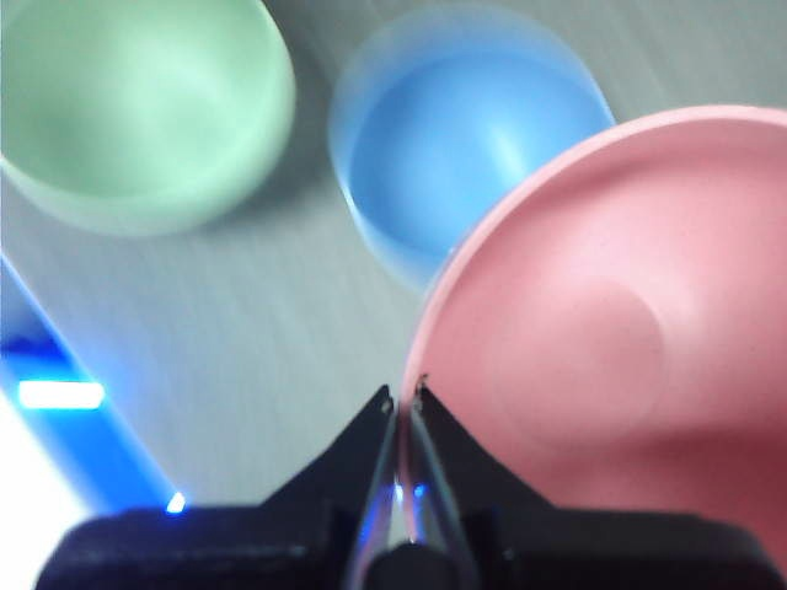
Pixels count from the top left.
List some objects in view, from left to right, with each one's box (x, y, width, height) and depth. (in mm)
green bowl: [1, 0, 294, 235]; 342 mm
blue cup: [330, 6, 285, 284]; 343 mm

